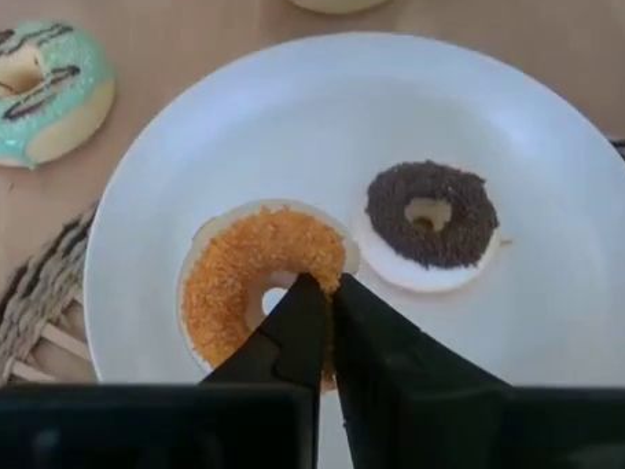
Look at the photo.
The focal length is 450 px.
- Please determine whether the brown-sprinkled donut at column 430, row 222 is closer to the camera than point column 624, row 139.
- yes
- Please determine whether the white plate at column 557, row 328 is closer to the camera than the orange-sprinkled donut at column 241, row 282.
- no
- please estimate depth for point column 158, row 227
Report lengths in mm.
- about 172 mm
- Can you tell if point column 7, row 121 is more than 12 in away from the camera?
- no
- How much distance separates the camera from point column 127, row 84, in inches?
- about 9.3 in
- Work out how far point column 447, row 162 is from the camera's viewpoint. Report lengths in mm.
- about 186 mm
